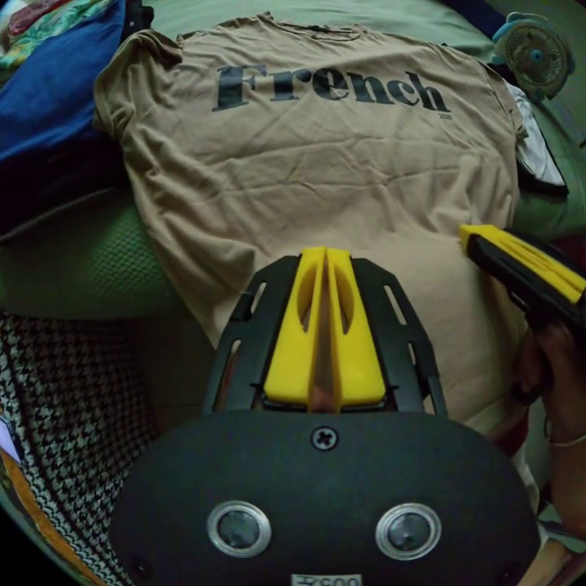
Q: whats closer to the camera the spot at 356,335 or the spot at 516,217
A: The spot at 356,335
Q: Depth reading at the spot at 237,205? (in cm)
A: 20.6cm
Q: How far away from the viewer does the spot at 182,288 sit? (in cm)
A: 21.6cm
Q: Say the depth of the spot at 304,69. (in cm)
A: 21.3cm
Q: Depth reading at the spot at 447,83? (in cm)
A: 22.7cm
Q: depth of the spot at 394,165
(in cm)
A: 20.9cm
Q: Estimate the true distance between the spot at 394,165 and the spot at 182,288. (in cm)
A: 25.7cm
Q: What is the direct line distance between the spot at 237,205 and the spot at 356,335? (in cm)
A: 17.7cm
